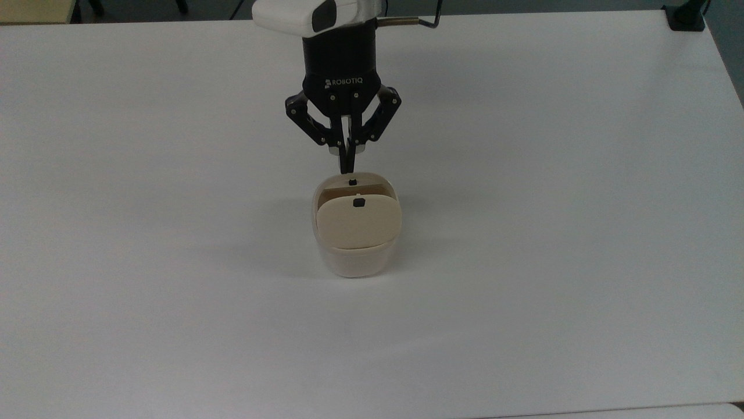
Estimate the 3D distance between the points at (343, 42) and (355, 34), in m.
0.014
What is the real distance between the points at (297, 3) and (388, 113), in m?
0.170
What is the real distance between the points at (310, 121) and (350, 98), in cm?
5.0
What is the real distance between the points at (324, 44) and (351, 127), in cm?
10.2
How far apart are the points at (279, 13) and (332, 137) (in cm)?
16.6
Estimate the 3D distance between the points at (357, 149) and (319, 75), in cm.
10.9
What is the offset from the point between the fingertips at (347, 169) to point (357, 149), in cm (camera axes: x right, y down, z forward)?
1.2, -2.2, -2.1
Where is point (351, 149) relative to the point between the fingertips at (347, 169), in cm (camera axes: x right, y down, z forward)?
0.6, -2.1, -2.7
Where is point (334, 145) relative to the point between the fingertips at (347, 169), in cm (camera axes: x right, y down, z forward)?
-1.3, -2.5, -3.6
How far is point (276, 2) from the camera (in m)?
0.448
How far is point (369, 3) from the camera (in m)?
0.480
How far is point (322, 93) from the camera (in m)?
0.548
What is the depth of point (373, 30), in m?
0.510
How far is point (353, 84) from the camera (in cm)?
54.9
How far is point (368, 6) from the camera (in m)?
0.481
